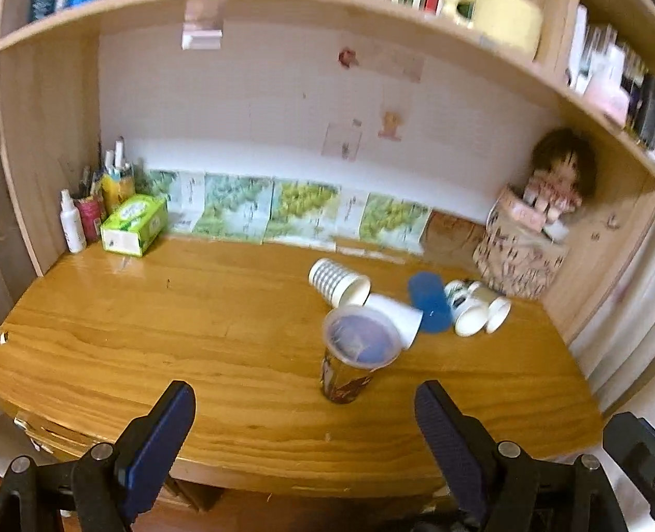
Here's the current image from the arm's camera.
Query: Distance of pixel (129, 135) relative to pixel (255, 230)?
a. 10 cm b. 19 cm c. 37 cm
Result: c.
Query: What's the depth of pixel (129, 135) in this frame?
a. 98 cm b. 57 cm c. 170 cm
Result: b.
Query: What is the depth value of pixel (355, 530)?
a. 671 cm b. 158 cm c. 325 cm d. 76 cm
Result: d.
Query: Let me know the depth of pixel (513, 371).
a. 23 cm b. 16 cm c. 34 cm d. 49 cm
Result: d.
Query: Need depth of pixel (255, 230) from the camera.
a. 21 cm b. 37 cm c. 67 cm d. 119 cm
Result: c.
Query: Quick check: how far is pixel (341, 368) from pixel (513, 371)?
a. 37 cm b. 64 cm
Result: a.
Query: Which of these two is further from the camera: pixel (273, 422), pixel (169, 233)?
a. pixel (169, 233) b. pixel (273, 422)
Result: a.
